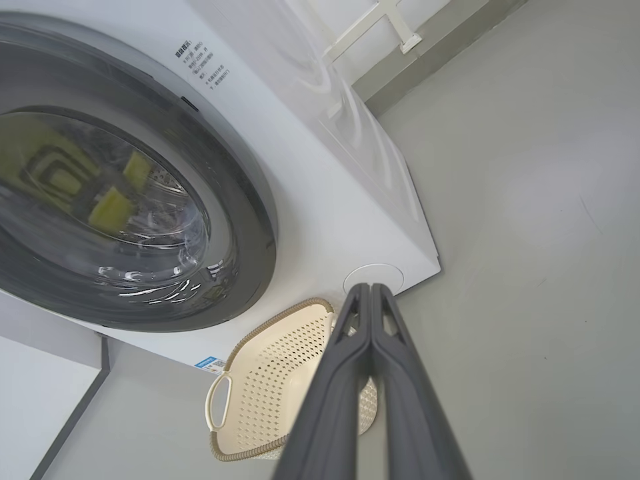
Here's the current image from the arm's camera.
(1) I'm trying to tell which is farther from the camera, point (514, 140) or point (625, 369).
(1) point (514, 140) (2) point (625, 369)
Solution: (1)
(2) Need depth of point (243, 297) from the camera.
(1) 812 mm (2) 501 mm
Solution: (2)
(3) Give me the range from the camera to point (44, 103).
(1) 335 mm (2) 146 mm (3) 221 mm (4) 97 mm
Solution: (1)
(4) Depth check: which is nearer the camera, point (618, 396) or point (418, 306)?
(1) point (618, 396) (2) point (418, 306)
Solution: (1)
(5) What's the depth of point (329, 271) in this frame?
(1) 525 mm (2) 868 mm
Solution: (1)
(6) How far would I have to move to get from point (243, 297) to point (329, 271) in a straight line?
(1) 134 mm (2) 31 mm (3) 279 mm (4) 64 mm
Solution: (1)
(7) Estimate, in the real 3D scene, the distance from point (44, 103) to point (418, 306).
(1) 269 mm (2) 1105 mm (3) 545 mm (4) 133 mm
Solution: (3)
